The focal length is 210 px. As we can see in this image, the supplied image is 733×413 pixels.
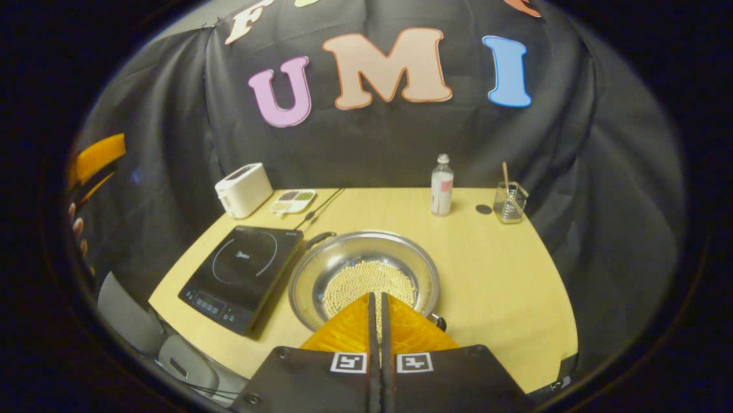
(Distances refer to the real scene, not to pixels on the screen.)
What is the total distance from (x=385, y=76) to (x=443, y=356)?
2.259 feet

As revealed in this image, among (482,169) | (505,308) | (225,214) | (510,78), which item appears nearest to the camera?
(505,308)

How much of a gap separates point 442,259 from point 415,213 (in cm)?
20.9

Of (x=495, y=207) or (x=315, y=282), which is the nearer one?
(x=315, y=282)

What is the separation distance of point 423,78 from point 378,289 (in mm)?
656

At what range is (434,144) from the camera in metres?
0.63

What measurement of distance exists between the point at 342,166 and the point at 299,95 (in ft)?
1.11

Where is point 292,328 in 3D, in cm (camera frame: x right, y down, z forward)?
(-14.7, 26.4, 31.6)

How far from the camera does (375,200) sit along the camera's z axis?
70.8 centimetres

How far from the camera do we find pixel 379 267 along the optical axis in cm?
43.8

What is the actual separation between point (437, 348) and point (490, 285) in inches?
14.75

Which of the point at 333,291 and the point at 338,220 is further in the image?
the point at 338,220

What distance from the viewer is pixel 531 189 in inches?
25.00

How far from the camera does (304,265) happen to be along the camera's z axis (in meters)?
0.38

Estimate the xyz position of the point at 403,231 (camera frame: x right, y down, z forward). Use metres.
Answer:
(0.099, 0.077, 0.550)

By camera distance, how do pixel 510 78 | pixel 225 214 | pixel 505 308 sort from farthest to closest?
pixel 225 214
pixel 510 78
pixel 505 308

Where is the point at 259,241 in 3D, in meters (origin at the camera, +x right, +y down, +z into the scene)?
(-0.279, 0.100, 0.476)

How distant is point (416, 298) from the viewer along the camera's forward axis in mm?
353

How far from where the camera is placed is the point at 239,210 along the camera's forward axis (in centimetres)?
65.2

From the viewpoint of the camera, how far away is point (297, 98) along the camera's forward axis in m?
0.60

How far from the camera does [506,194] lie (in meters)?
0.49

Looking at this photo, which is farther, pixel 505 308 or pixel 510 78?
pixel 510 78

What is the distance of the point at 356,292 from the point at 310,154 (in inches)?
22.40
